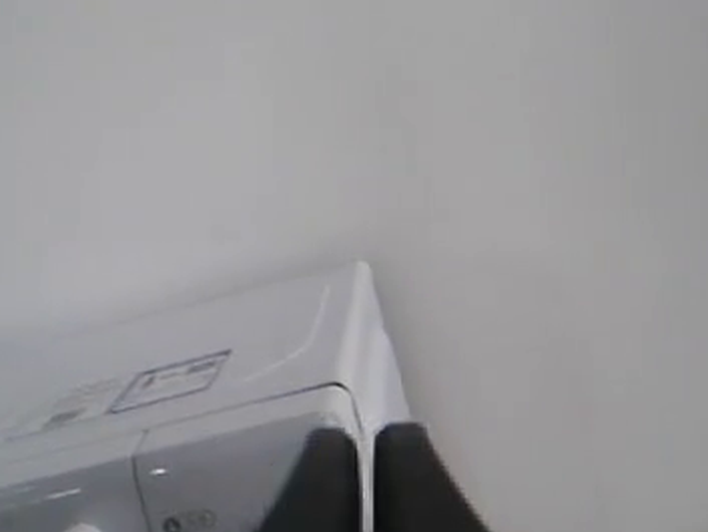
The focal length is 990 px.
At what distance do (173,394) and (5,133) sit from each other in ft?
0.986

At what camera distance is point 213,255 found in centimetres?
66.8

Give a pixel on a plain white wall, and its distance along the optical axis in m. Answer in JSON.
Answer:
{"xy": [530, 33], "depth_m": 0.629}

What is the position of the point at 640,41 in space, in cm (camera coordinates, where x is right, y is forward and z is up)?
(18.4, 62.8, 14.4)

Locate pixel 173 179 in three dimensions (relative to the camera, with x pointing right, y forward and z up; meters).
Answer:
(-0.120, 0.657, 0.058)

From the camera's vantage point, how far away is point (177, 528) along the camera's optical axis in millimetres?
371

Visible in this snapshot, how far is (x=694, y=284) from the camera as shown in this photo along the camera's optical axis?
2.172 ft

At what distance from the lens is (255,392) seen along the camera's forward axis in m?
0.405

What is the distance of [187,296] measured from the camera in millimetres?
675

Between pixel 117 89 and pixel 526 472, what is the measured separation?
15.02 inches

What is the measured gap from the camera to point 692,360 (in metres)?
0.674

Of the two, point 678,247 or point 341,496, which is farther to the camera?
point 678,247

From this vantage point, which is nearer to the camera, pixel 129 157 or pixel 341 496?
pixel 341 496

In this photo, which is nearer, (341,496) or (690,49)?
(341,496)

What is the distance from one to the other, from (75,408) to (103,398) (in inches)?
0.51

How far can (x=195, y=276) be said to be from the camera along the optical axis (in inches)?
26.45

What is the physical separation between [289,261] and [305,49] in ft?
0.465

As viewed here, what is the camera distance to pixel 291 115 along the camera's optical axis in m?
0.645
